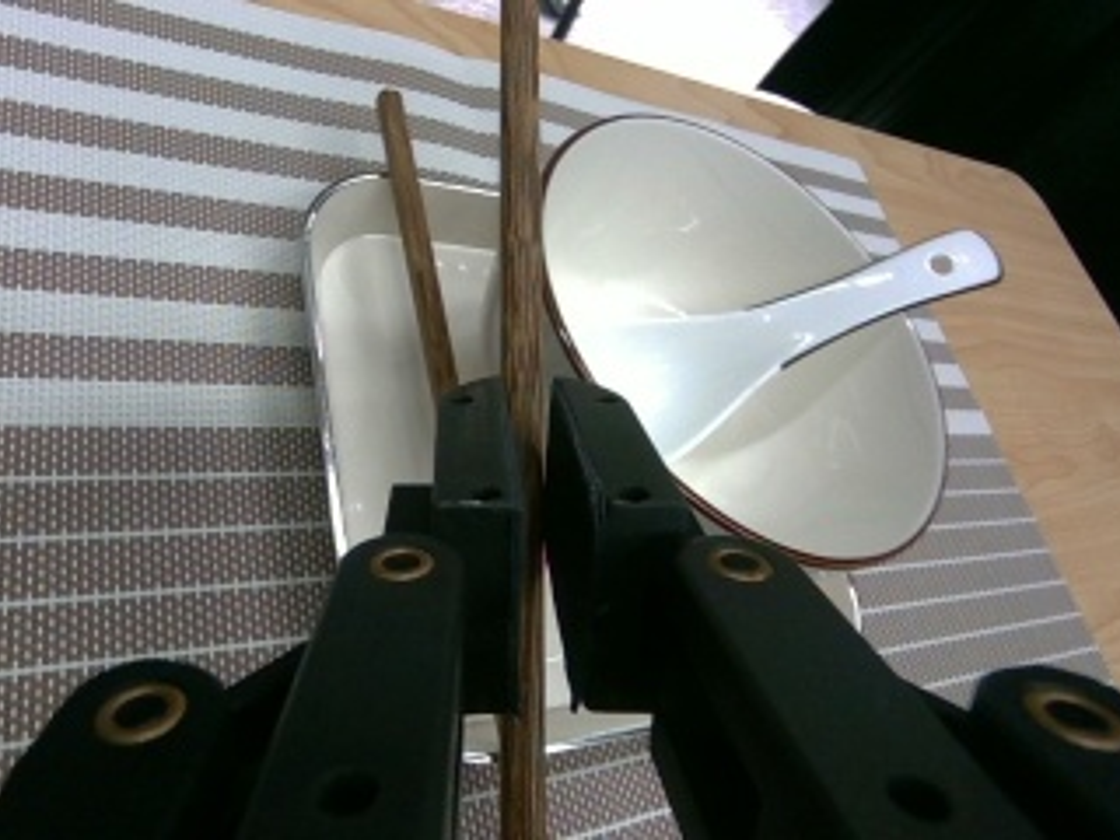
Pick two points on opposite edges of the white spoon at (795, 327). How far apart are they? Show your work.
True span ≈ 9.8 cm
Edge pixels: (641, 392), (987, 248)
Span in pixels = √((987 - 641)² + (392 - 248)²) = 375 px
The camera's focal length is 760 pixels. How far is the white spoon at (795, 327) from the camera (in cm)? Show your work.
Distance from the camera = focal length · true span / span in pixels = 760 · 9.8 / 375 = 19.9 cm
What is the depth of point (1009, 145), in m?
1.205
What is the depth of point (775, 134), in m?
0.349
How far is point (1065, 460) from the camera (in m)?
0.335
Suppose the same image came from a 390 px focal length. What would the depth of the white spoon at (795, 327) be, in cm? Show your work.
Distance from the camera = focal length · true span / span in pixels = 390 · 9.8 / 375 = 10.2 cm
